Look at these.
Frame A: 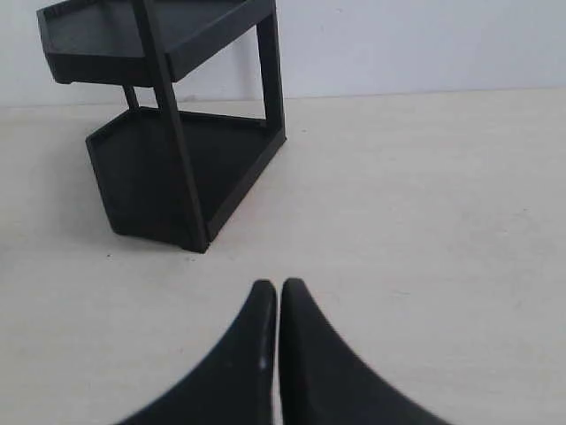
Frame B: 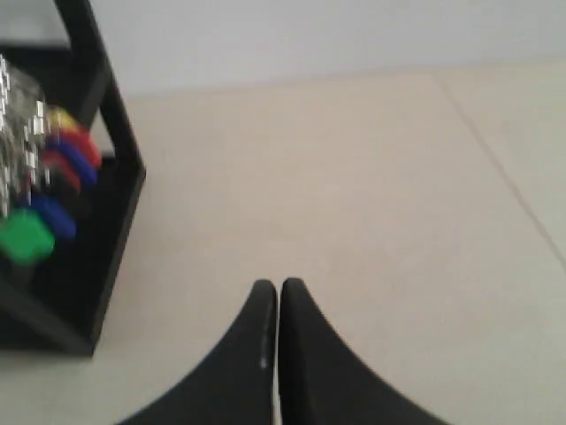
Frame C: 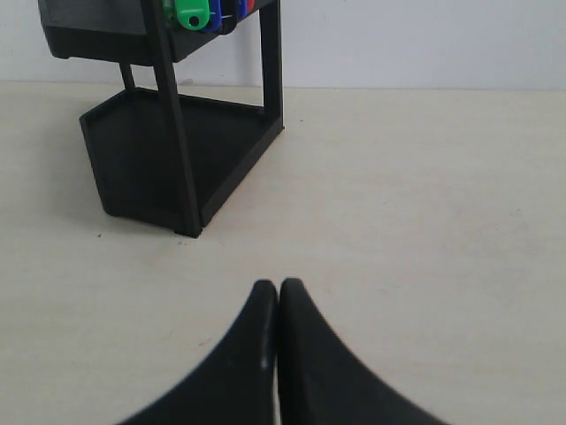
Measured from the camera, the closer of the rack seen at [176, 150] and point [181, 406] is point [181, 406].
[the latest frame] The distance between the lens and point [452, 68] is 63.5 centimeters.
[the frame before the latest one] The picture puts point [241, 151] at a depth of 53.3 centimeters.
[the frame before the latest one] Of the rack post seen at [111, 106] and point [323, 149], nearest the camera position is the rack post seen at [111, 106].
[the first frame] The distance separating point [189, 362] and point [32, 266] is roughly 19.6 centimeters.
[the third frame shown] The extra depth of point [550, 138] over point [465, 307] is 19.9 centimeters.
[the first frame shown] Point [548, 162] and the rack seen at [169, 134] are 40.3 centimeters apart.
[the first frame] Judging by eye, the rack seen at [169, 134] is 34.1 centimeters from the camera.
